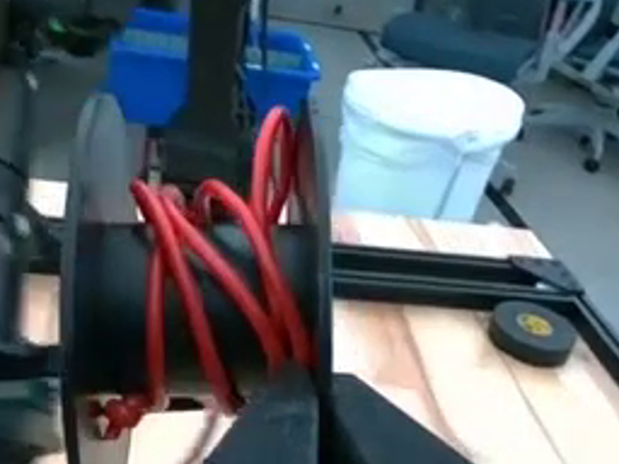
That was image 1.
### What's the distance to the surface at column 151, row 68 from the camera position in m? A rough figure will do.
2.0

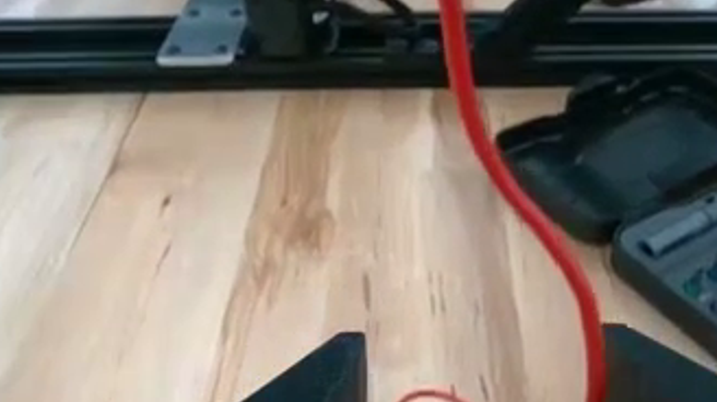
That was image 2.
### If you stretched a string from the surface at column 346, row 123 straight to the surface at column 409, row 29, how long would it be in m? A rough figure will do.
0.1

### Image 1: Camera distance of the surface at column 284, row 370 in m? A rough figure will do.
0.1

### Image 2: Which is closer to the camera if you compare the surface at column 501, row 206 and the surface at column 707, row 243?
surface at column 707, row 243

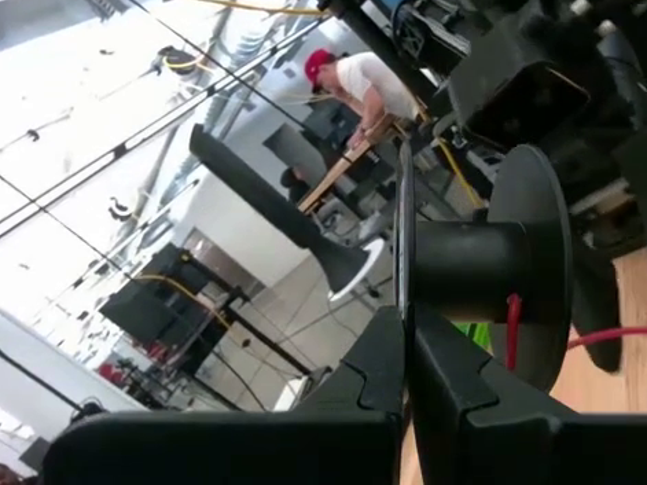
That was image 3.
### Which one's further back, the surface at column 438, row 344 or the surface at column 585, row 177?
surface at column 585, row 177

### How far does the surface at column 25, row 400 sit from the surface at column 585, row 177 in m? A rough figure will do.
3.7

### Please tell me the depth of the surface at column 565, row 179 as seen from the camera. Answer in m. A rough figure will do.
0.2

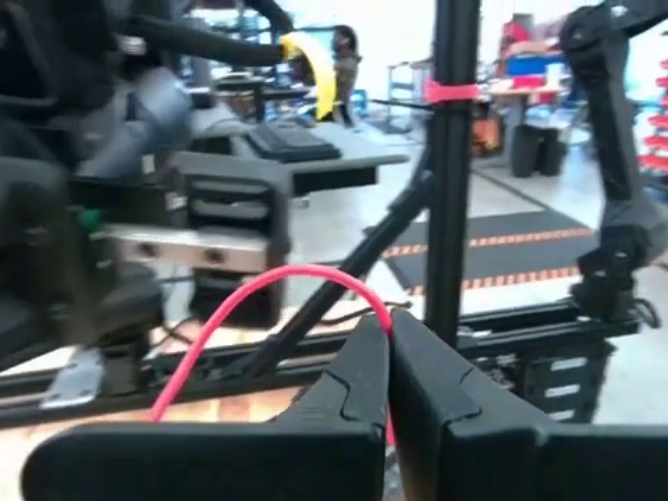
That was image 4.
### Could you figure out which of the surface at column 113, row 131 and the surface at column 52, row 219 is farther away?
surface at column 113, row 131

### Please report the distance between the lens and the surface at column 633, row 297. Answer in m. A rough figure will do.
0.6

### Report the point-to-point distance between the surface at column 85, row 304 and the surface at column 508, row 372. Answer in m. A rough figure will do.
0.6

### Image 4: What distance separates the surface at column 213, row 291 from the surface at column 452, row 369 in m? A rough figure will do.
0.1

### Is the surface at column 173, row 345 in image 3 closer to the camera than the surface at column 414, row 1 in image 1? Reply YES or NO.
YES.

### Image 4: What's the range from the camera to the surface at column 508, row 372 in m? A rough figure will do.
0.6

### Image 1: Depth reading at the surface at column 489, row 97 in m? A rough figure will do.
2.0

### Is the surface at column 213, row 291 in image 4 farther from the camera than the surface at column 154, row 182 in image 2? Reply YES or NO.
NO.

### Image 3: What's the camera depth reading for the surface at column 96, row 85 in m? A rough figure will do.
3.8

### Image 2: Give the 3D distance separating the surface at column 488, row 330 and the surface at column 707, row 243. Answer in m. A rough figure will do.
0.1

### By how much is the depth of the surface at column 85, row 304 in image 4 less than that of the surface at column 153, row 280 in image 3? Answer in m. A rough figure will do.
2.5

